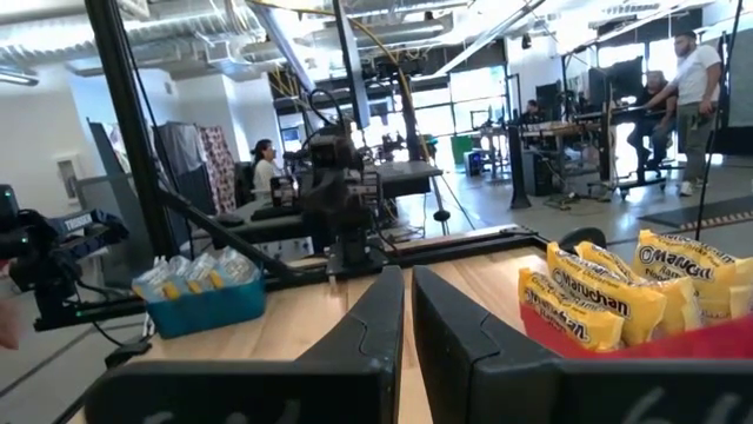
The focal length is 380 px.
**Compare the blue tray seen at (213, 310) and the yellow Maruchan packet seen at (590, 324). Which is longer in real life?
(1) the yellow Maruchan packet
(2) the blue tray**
(2)

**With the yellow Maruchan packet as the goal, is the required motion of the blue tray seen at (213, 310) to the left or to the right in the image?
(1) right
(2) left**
(1)

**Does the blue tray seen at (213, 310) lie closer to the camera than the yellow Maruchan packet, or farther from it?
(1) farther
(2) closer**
(1)

